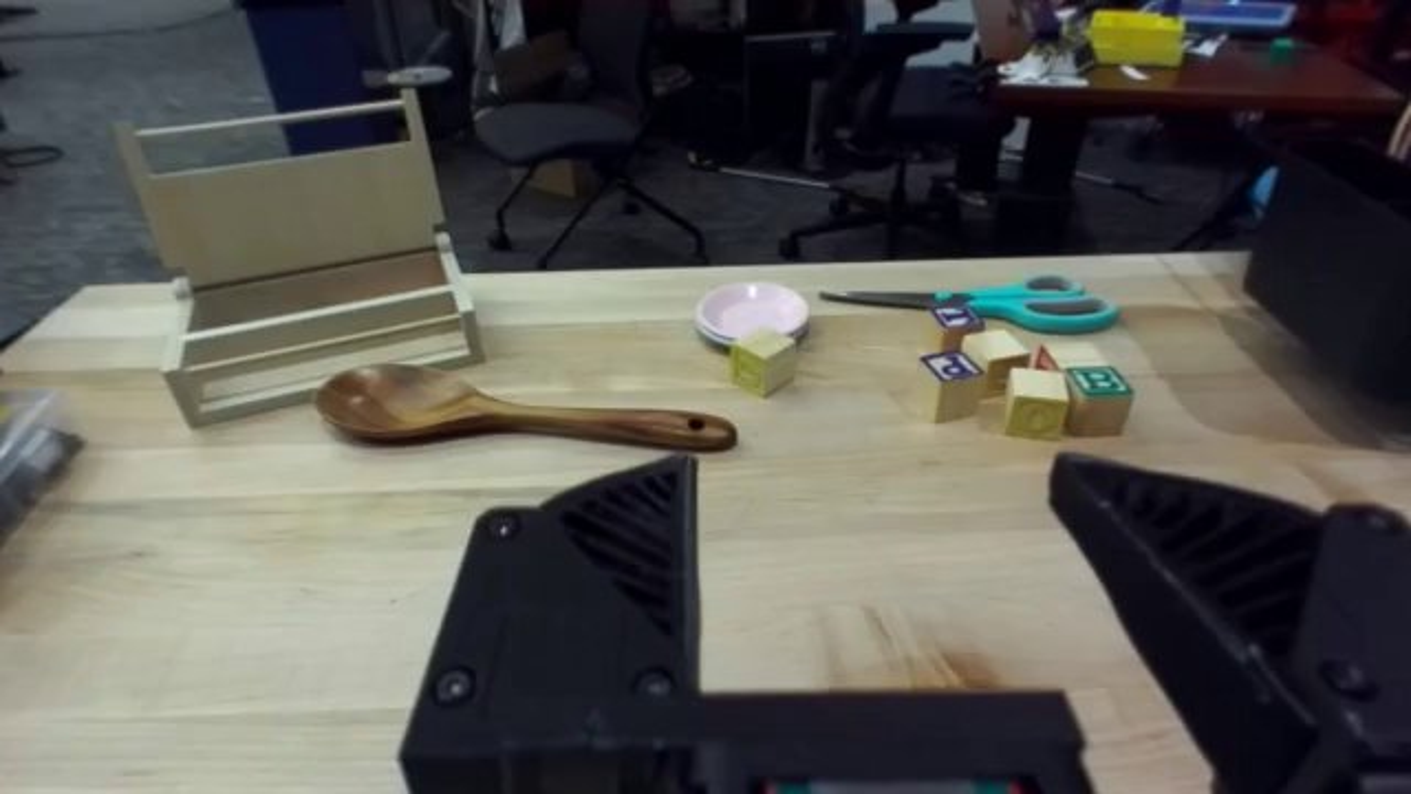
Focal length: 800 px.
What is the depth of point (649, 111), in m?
2.39
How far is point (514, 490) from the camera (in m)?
0.45
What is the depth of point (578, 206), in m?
3.09
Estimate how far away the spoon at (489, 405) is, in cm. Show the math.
Physical size ≈ 23.4 cm
Edges: (314, 400), (697, 413)
Apparent size = √((697 - 314)² + (413 - 400)²) = 383 px
Depth = focal length × physical size / apparent size = 800 × 23.4 / 383 = 48.9 cm
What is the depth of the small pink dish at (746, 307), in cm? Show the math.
Physical size ≈ 7.9 cm
Edges: (697, 310), (808, 310)
Apparent size = 808 - 697 = 111 px
Depth = focal length × physical size / apparent size = 800 × 7.9 / 111 = 56.9 cm
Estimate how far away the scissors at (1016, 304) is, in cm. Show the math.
Physical size ≈ 16.9 cm
Edges: (876, 304), (1114, 304)
Apparent size = 1114 - 876 = 238 px
Depth = focal length × physical size / apparent size = 800 × 16.9 / 238 = 56.8 cm
